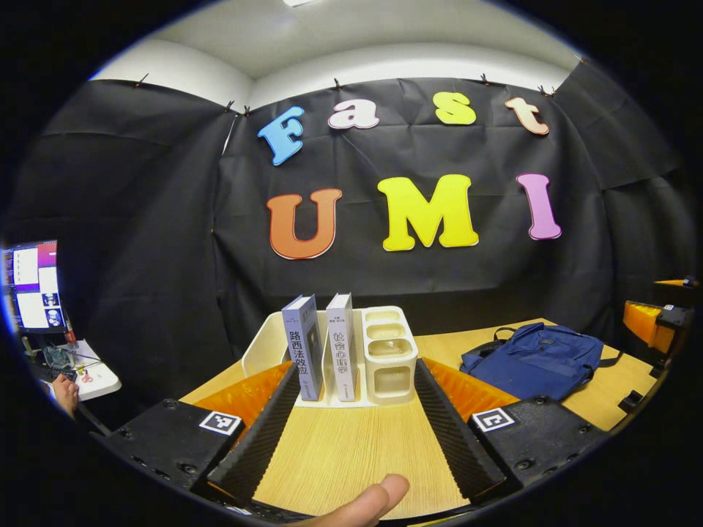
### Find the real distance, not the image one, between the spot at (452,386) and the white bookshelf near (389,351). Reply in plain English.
The white bookshelf near (389,351) lies at a distance from the spot at (452,386) of about 36.1 cm.

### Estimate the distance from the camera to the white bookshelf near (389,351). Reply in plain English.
In this image, the depth of the white bookshelf near (389,351) is roughly 43.5 cm.

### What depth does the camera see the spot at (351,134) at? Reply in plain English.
The spot at (351,134) has a depth from the camera of 81.9 cm.

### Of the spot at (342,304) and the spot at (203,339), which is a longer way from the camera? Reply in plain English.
In this photo, of the spot at (342,304) and the spot at (203,339), the more distant one is the spot at (203,339).

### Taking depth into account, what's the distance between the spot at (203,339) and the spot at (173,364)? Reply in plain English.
Measured point to point, the spot at (203,339) and the spot at (173,364) are 19.2 cm apart.

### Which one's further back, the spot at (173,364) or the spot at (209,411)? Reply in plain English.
From the camera's viewpoint, the farther of the spot at (173,364) and the spot at (209,411) is the spot at (173,364).

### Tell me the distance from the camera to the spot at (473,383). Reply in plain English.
From the viewpoint of this photo, the spot at (473,383) is 9.6 cm away.

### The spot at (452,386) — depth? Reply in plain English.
In this image, the depth of the spot at (452,386) is roughly 9.9 cm.

